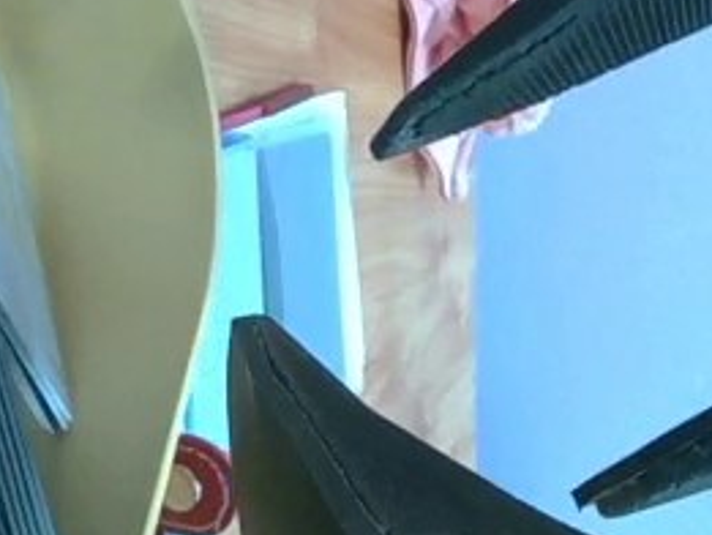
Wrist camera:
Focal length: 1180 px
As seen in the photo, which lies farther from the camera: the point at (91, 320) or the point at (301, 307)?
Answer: The point at (301, 307) lies farther out.
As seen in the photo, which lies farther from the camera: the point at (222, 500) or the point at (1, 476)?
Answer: The point at (222, 500) lies farther out.
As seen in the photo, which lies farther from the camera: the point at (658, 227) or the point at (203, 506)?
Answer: The point at (658, 227) lies farther out.
